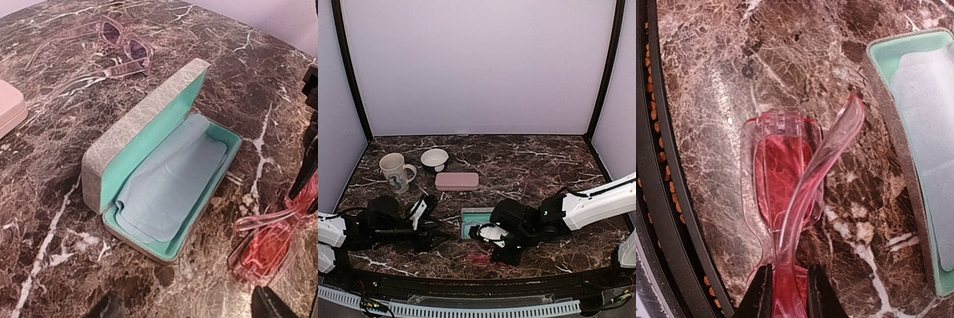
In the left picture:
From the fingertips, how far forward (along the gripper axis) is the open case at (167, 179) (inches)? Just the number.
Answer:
5.8
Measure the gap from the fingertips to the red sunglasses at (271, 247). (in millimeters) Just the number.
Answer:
148
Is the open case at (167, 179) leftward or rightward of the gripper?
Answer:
left
